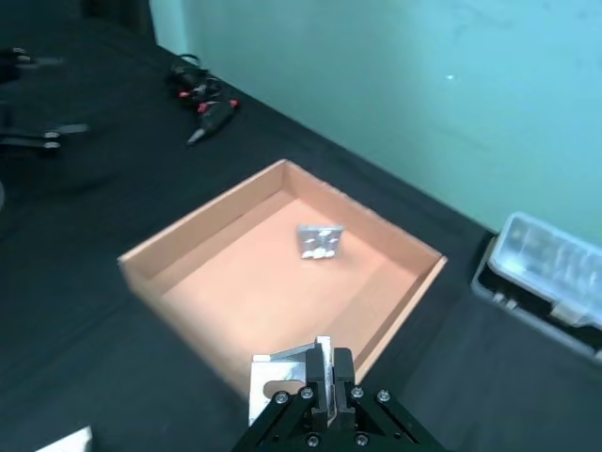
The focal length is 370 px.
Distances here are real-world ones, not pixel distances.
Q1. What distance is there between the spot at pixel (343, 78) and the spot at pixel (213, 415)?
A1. 696 millimeters

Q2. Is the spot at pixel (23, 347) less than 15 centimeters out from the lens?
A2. no

